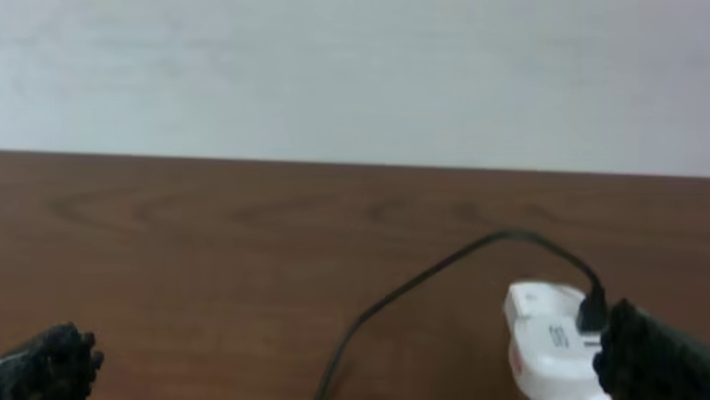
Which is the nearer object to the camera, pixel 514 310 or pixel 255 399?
pixel 255 399

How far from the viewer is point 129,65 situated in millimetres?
549

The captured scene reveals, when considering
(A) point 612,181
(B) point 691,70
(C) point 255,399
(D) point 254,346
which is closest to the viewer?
(C) point 255,399

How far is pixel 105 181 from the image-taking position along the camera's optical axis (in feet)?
1.877

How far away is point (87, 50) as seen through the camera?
539 mm

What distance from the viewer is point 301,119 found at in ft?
1.904

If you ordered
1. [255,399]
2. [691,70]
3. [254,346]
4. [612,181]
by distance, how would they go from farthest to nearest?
[612,181] → [691,70] → [254,346] → [255,399]

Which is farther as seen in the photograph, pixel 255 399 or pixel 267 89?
pixel 267 89

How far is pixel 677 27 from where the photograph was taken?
504 mm

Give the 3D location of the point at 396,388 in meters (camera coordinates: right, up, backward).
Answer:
(0.029, -0.132, -0.371)

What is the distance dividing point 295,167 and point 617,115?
14.09 inches

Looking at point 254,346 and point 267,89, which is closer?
point 254,346

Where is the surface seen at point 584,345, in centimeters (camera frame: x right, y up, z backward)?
(14.2, -9.0, -33.1)

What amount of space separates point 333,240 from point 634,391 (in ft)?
1.364

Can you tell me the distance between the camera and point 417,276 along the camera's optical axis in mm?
459

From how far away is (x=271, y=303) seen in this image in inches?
17.00

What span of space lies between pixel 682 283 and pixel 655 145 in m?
0.184

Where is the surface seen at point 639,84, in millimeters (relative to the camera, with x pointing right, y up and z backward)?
(294, 119, -539)

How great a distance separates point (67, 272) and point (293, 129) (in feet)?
0.899

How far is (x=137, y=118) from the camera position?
1.922 ft

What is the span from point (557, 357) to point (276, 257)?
252 millimetres

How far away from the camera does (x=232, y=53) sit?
1.762 feet

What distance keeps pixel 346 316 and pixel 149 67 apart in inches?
13.72
